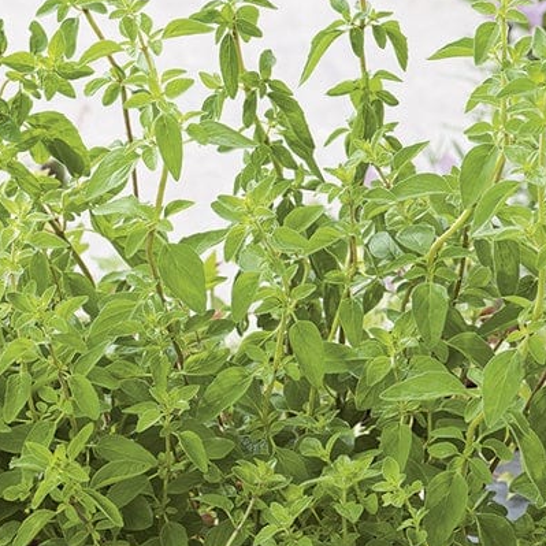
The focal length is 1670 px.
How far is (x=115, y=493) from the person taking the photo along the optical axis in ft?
5.36

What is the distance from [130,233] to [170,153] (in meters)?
0.10

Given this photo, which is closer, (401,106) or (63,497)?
(63,497)

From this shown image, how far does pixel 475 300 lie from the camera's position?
5.74 ft

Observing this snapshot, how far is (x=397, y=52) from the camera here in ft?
5.64

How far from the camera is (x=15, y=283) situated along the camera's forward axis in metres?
1.72

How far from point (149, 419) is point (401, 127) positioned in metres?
2.87

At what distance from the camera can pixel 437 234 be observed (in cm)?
172

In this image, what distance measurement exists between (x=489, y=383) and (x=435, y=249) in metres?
0.21

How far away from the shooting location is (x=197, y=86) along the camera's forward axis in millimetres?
4810

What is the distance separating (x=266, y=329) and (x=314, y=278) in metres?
0.11

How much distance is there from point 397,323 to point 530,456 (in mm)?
191

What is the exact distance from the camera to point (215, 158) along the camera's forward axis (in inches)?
170

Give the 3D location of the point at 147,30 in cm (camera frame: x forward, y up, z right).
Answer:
(163, 23, -12)

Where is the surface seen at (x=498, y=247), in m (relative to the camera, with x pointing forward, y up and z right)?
(1.69, 0.03, 0.23)

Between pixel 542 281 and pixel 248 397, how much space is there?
1.16 feet

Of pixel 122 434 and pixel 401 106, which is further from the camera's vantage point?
pixel 401 106

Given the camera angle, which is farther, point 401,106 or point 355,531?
point 401,106

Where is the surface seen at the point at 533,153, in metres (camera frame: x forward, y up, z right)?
(1.55, 0.11, 0.24)

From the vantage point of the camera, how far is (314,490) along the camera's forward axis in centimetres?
167

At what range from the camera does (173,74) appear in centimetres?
163
